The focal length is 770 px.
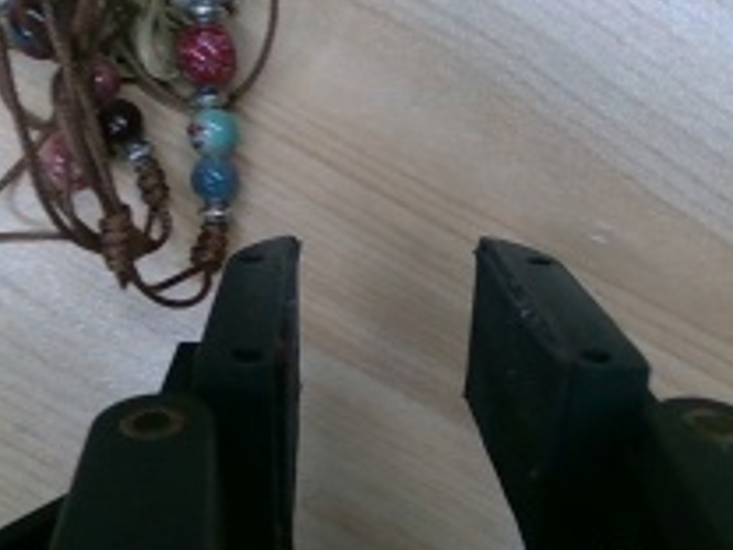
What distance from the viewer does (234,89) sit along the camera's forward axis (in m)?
0.125

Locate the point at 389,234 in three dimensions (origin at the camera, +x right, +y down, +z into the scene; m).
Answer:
(0.004, -0.007, 0.128)

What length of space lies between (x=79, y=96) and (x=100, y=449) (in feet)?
0.222

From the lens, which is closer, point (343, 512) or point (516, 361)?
point (516, 361)

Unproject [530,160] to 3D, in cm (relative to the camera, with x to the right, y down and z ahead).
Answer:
(2.7, -1.9, 12.7)

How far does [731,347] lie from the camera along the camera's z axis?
0.130 metres

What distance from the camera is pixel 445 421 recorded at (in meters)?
0.131

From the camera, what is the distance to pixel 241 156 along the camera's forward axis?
0.127m

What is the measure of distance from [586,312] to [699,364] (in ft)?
0.189

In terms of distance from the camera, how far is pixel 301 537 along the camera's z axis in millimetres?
133

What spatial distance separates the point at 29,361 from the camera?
0.130 metres

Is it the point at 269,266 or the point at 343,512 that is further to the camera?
the point at 343,512

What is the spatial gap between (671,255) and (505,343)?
0.174ft

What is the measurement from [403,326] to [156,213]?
0.045 meters

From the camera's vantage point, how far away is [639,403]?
75 mm

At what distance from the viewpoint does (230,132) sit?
12.0cm

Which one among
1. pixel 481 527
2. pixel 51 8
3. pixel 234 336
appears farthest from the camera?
pixel 481 527

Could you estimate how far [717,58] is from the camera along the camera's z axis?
126 mm

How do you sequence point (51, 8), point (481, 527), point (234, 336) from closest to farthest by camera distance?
1. point (234, 336)
2. point (51, 8)
3. point (481, 527)

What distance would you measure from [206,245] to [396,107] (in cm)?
3.8

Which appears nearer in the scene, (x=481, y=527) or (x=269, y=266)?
(x=269, y=266)

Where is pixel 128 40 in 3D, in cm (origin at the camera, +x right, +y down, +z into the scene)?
(-3.9, -3.8, 12.2)

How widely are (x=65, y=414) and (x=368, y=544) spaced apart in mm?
57
